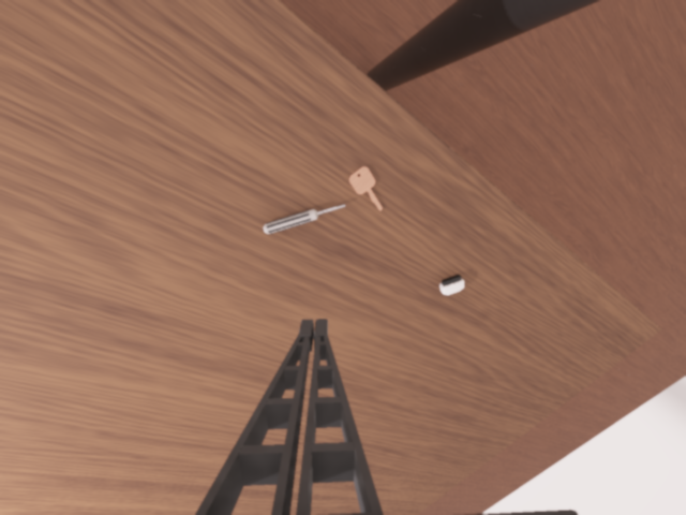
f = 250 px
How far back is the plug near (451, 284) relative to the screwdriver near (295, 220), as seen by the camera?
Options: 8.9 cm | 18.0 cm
8.9 cm
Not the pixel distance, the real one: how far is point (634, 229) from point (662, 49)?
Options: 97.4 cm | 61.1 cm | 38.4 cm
97.4 cm
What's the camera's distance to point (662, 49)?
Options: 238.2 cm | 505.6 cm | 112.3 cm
112.3 cm
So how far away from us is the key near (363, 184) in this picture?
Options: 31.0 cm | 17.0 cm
31.0 cm
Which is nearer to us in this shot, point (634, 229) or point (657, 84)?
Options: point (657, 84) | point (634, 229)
point (657, 84)
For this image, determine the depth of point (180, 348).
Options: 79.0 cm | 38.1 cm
38.1 cm
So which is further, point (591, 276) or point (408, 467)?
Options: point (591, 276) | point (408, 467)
point (408, 467)
